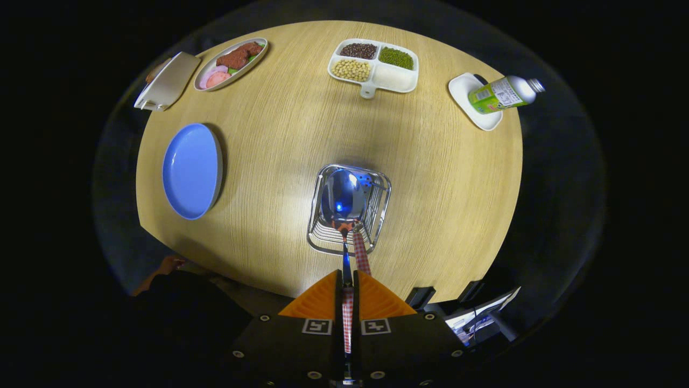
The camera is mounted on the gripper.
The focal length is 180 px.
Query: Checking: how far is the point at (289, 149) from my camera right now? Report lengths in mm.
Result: Its depth is about 255 millimetres.
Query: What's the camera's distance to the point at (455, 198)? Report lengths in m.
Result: It's about 0.270 metres away.
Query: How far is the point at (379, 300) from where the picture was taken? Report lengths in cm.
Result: Maybe 9.0 centimetres.
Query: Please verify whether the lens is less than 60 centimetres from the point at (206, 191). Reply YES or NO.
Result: YES
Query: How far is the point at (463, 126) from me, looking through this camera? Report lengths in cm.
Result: It's roughly 24.2 centimetres from the lens.
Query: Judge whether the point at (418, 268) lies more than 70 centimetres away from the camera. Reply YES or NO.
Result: NO
